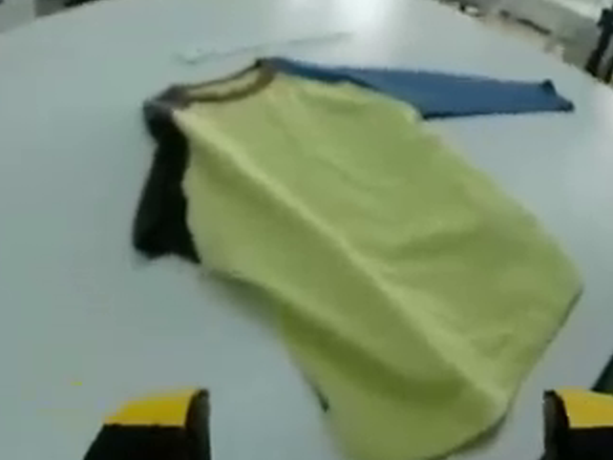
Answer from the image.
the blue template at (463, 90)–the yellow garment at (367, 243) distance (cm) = 33.2
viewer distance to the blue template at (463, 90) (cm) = 49.3
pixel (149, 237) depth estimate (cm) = 26.6
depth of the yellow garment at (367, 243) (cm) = 28.2
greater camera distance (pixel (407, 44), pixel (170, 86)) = pixel (407, 44)
